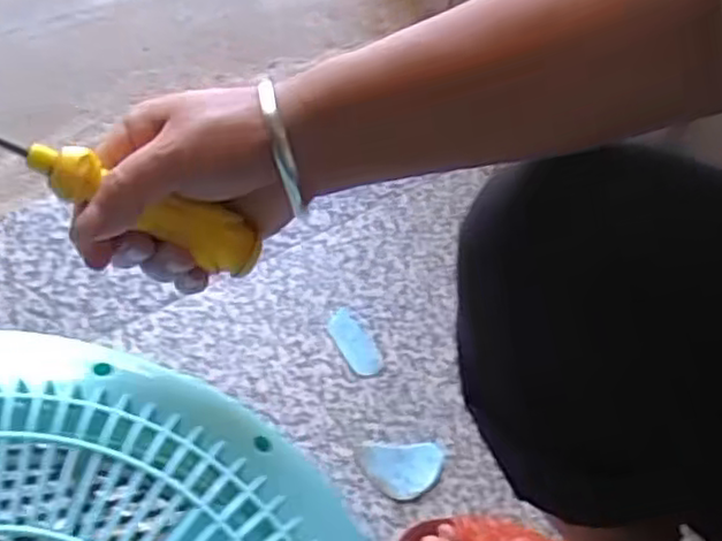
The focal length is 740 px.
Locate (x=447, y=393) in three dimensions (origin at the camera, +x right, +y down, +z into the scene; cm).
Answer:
(8.4, 12.1, 72.9)

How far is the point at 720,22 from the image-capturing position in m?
0.301

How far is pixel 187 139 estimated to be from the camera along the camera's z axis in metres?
0.295

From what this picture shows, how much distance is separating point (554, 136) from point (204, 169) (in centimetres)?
16.2

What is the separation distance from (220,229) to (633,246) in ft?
0.771

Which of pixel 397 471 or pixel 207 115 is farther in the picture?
pixel 397 471

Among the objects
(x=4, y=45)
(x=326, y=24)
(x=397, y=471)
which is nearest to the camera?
(x=397, y=471)

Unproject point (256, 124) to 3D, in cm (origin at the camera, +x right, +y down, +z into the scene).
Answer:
(-4.3, -6.0, 30.3)

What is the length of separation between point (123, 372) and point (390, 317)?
44.9 cm

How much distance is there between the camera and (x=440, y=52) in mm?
324

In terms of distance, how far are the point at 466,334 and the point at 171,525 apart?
0.224 m

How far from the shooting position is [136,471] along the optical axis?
261 mm

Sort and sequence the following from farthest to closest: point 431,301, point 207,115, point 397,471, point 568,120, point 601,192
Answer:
point 431,301
point 397,471
point 601,192
point 568,120
point 207,115

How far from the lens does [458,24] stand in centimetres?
32.9

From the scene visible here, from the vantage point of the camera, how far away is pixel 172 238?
325mm

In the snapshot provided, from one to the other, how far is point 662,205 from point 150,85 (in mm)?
705

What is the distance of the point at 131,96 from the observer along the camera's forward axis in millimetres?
915

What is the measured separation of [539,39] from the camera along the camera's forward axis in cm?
32.4

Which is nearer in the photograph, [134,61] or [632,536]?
[632,536]

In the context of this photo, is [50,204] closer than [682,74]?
No

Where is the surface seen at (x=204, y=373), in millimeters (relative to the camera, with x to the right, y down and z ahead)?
(-152, 100, 707)

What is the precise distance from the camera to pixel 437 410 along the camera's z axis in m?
0.718

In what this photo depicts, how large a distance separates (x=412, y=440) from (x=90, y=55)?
2.103ft
